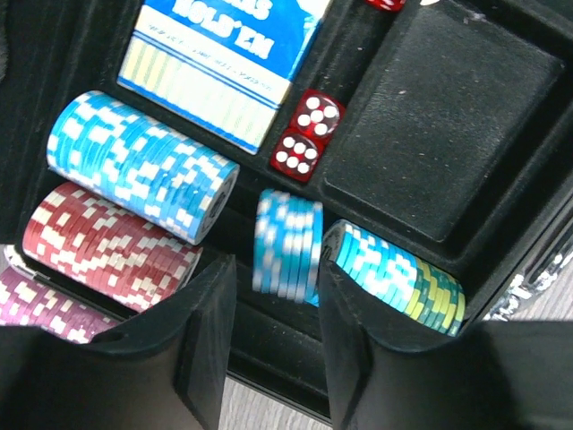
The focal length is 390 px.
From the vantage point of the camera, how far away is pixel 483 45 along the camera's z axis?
161 mm

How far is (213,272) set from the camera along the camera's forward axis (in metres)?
0.12

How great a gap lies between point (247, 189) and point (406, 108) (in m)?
0.08

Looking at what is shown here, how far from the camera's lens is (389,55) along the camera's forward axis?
0.509 feet

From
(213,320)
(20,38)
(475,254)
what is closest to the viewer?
(213,320)

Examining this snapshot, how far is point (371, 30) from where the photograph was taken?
0.16 m

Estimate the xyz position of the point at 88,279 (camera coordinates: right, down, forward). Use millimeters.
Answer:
(-86, 28, 166)

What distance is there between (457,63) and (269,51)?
0.08m

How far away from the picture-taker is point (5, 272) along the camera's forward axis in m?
0.19

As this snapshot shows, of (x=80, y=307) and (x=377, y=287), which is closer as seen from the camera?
(x=377, y=287)

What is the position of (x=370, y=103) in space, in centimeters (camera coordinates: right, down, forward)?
(3.7, -4.9, 17.1)

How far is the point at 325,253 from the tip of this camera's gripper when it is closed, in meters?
0.03

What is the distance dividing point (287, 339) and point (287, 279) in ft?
0.23

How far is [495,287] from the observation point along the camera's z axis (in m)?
0.15

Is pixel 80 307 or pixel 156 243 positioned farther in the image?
pixel 80 307

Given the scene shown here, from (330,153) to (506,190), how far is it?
2.96 inches

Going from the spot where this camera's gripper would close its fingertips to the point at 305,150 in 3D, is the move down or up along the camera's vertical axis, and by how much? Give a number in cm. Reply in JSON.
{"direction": "up", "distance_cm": 4.5}

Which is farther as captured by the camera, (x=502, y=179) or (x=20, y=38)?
(x=502, y=179)

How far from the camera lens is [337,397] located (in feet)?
0.31

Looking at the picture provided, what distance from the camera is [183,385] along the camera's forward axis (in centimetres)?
6.9

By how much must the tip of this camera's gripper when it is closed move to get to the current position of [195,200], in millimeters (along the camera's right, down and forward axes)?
(-30, -24, 1)

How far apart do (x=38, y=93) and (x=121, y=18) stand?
4.4 centimetres

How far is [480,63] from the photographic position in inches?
6.41

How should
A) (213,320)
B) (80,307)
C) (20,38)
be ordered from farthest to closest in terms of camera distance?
(80,307) → (20,38) → (213,320)

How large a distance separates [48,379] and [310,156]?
0.13 metres

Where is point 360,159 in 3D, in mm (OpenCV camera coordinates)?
(34, -25, 179)

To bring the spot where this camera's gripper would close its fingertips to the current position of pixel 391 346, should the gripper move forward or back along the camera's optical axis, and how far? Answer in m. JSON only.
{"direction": "back", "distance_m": 0.087}
